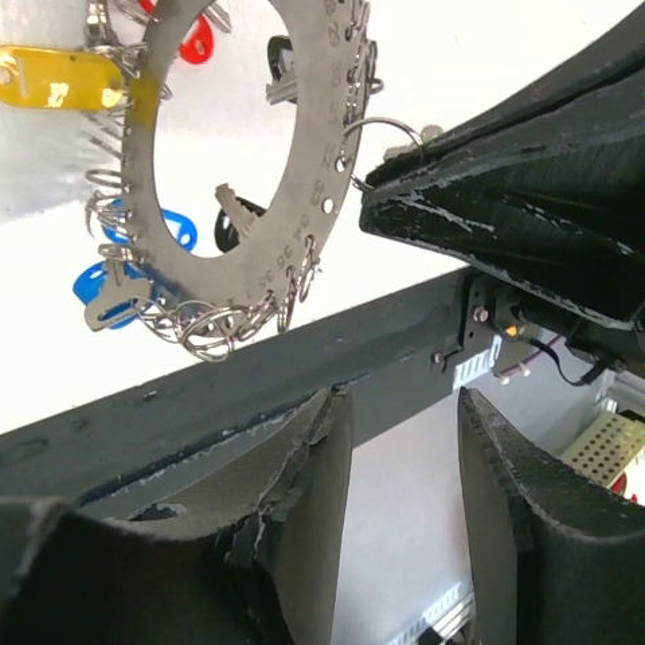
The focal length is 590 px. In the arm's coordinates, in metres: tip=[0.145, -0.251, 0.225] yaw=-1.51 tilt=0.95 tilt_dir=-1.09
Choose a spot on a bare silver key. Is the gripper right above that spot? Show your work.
Bare silver key: pixel (237, 207)
Going straight down, the gripper lands at: (229, 312)
Offset right in the picture ≈ 0.023 m
Offset up in the picture ≈ 0.024 m
Picture right, in the arm's axes = (cos(yaw), sin(yaw)) = (cos(-1.51), sin(-1.51)) = (0.061, -0.998)
Picture up, in the arm's axes = (-sin(yaw), cos(yaw)) = (0.998, 0.061)
Move = offset right · picture right + offset up · picture up = 0.023 · (0.061, -0.998) + 0.024 · (0.998, 0.061) = (0.025, -0.021) m
New position = tip + move = (0.145, -0.251) + (0.025, -0.021) = (0.170, -0.272) m
Length of the move = √(0.025² + (-0.021)²) = 0.033 m
Lined up (within 0.02 m)? 0.033 ≥ 0.02, so no
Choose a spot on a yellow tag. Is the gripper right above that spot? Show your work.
Yellow tag: pixel (55, 79)
Going straight down, the gripper lands at: (229, 312)
Offset right in the picture ≈ 0.012 m, ignoring height (the point only appears left of the landing spot because of the viewpoint)
Offset up in the picture ≈ 0.059 m
Picture right, in the arm's axes = (cos(yaw), sin(yaw)) = (cos(-1.51), sin(-1.51)) = (0.061, -0.998)
Picture up, in the arm's axes = (-sin(yaw), cos(yaw)) = (0.998, 0.061)
Move = offset right · picture right + offset up · picture up = 0.012 · (0.061, -0.998) + 0.059 · (0.998, 0.061) = (0.060, -0.008) m
New position = tip + move = (0.145, -0.251) + (0.060, -0.008) = (0.205, -0.259) m
Length of the move = √(0.060² + (-0.008)²) = 0.061 m
Lined up (within 0.02 m)? 0.061 ≥ 0.02, so no
